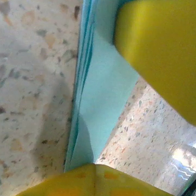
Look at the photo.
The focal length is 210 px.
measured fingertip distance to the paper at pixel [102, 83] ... 0.043 meters
